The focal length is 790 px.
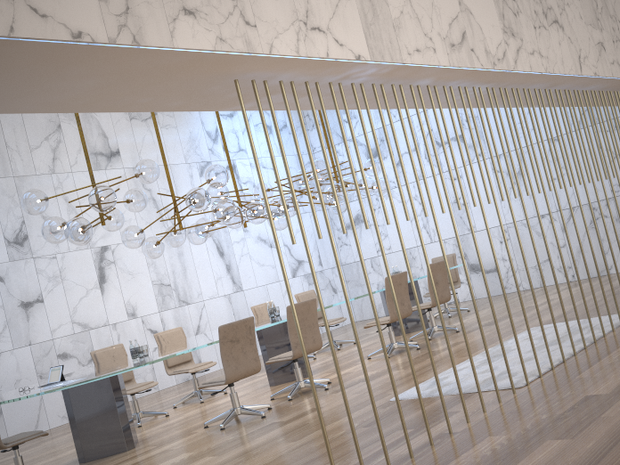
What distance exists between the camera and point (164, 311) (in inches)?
525

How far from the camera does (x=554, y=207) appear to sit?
45.2 feet

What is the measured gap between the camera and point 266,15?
439 cm

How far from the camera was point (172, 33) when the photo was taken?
12.6 feet

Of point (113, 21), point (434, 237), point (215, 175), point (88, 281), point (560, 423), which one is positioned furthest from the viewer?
point (434, 237)

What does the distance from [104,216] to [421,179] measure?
7.82 meters

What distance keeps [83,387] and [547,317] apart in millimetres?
5638

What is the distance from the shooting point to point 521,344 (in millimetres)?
8169

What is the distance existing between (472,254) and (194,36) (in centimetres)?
1166

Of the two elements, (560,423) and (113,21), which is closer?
(113,21)

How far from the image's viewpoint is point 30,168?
12.1m

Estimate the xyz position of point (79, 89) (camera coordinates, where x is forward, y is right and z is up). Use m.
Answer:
(4.12, -1.19, 0.74)

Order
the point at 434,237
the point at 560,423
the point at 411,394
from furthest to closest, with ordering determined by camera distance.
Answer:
1. the point at 434,237
2. the point at 411,394
3. the point at 560,423

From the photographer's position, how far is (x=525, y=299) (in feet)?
41.7

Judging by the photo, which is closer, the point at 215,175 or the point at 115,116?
the point at 215,175

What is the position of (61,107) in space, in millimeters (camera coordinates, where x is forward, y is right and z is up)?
(4361, -1367, 687)

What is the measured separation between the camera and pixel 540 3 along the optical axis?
733 cm

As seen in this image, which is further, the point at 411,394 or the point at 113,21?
the point at 411,394

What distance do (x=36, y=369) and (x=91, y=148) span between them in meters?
3.71

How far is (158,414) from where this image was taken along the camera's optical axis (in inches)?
381

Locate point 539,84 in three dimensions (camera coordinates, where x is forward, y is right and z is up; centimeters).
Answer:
(762, 221, 143)

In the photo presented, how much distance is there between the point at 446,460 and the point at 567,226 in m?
9.80

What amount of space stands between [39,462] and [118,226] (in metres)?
2.75
